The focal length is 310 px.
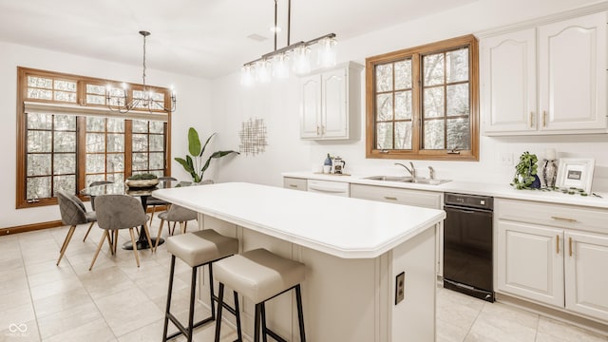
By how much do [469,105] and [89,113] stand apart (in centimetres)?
559

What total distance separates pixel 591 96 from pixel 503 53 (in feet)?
2.40

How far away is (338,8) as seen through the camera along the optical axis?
3.33 meters

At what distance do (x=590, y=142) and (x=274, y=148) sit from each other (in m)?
4.02

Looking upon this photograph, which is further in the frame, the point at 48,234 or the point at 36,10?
the point at 48,234

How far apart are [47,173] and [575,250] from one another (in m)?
6.64

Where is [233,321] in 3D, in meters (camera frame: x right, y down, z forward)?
(-0.51, 1.09, 2.25)

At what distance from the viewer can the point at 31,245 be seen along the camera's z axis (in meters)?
4.14

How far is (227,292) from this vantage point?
91.0 inches

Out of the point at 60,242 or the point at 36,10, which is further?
the point at 60,242

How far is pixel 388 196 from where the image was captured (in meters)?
3.19

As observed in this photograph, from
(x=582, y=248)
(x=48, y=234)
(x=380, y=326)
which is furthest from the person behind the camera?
(x=48, y=234)

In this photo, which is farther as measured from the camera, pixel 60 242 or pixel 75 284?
pixel 60 242

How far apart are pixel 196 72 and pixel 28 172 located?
3207mm

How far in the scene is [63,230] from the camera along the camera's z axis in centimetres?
491

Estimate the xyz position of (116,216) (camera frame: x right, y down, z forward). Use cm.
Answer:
(-203, 49, 337)

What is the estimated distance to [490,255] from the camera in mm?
2576

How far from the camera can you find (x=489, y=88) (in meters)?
2.83

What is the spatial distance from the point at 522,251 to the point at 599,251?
0.44 m

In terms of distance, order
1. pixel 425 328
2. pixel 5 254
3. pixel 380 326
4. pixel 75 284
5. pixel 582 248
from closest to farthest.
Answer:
pixel 380 326 < pixel 425 328 < pixel 582 248 < pixel 75 284 < pixel 5 254

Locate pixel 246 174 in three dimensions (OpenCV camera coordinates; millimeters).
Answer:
(-1103, 64, 5984)

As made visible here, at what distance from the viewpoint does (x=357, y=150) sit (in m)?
4.21

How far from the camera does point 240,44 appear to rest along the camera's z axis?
14.9 ft
